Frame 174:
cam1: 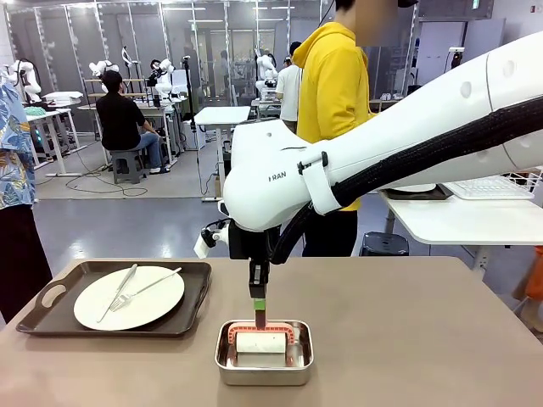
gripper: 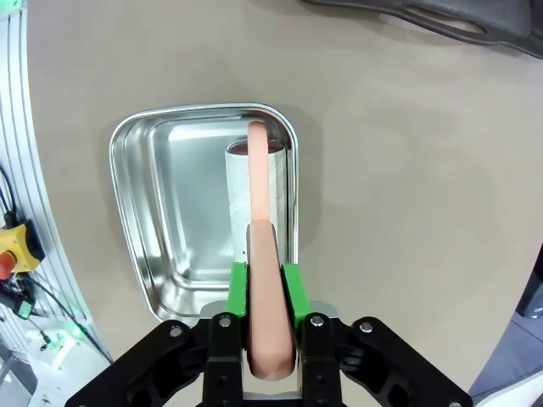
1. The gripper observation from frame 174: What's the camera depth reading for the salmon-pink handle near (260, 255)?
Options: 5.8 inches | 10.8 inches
5.8 inches
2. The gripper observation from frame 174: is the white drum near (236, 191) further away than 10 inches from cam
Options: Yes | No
No
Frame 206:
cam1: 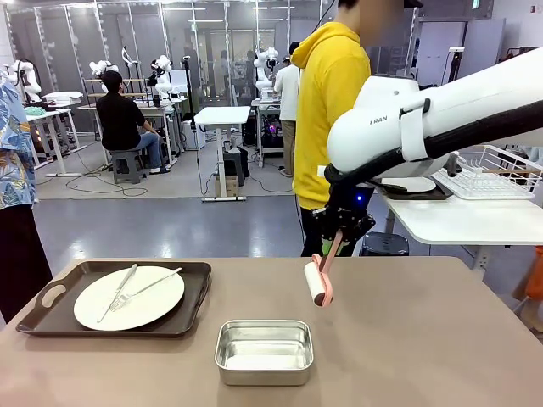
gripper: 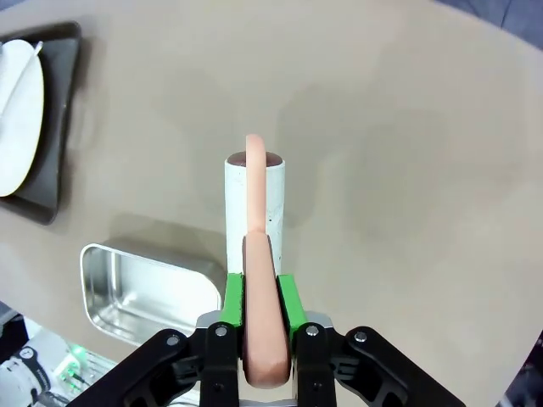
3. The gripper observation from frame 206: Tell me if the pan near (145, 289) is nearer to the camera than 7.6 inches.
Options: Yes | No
No
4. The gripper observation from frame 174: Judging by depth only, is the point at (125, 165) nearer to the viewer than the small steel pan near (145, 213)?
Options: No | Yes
Yes
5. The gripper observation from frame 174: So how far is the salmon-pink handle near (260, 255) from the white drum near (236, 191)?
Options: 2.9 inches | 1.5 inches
2.9 inches
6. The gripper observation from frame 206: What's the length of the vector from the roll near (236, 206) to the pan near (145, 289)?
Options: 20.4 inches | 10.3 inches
10.3 inches
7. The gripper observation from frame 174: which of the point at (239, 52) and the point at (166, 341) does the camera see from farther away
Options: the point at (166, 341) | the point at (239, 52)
the point at (239, 52)
